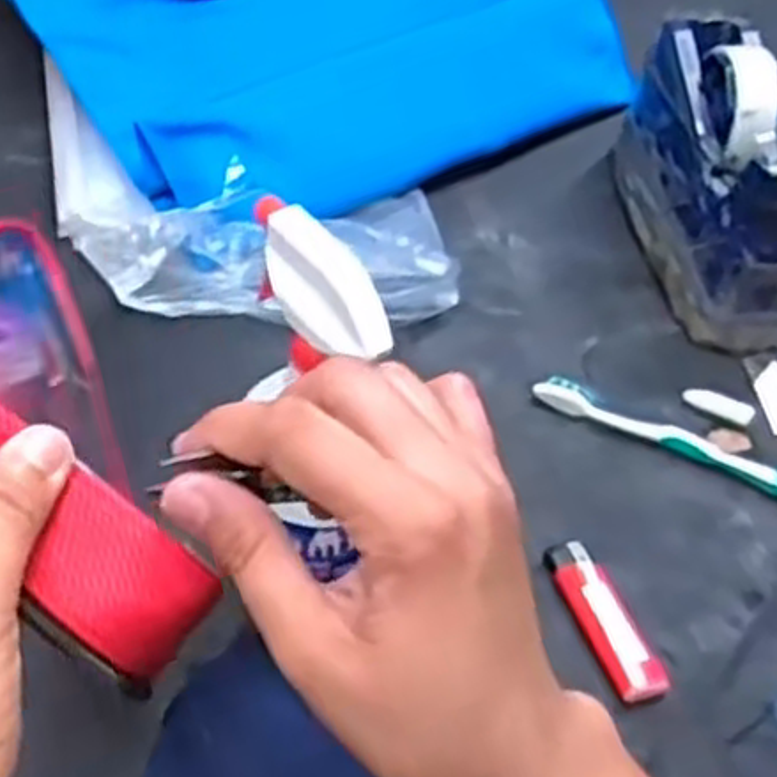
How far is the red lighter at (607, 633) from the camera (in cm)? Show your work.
Edge pixels: (561, 543), (651, 700)
Physical size ≈ 8.7 cm
Apparent size = √((651 − 561)² + (700 − 543)²) = 181 px
Focal length ≈ 1160 px
Distance = focal length × physical size / apparent size = 1160 × 8.7 / 181 = 55.8 cm
